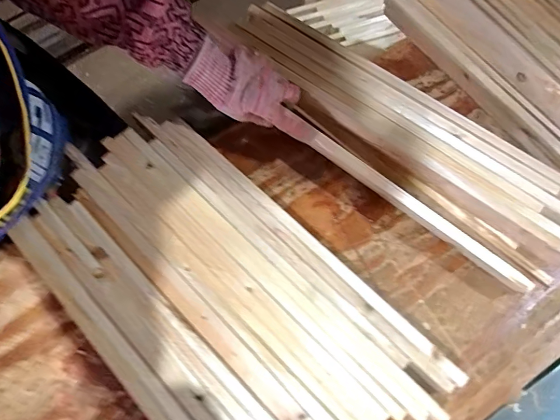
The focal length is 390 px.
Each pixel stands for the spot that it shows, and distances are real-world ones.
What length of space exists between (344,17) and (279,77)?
53.0cm

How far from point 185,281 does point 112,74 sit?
1.125 metres

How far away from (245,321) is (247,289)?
37 mm

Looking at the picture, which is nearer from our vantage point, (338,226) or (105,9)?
(105,9)

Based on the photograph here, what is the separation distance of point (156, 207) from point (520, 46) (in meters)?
0.563

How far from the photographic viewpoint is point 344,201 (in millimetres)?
553

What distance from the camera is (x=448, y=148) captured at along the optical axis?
19.42 inches

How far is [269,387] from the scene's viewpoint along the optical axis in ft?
1.438

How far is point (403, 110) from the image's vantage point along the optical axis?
1.676 feet

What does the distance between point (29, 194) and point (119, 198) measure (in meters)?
0.097

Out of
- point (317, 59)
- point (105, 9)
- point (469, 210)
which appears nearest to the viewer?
point (105, 9)

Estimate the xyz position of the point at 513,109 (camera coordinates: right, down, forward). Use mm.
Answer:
(345, -149, 565)

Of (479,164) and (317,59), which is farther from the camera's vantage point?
(317,59)

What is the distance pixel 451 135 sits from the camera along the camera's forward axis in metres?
0.499

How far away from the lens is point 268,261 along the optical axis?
1.604ft

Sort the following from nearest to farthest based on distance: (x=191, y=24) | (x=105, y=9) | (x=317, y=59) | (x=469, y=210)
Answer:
1. (x=105, y=9)
2. (x=191, y=24)
3. (x=469, y=210)
4. (x=317, y=59)

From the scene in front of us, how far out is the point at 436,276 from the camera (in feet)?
1.688

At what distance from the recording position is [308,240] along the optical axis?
498 mm

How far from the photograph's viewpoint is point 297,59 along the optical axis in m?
0.550

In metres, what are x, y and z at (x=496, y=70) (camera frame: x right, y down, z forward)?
(0.323, -0.207, 0.571)

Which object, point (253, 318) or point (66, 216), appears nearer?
point (253, 318)

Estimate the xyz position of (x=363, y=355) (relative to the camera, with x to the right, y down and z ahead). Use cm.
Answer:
(9.7, 16.7, 44.6)

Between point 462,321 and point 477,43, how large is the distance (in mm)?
412
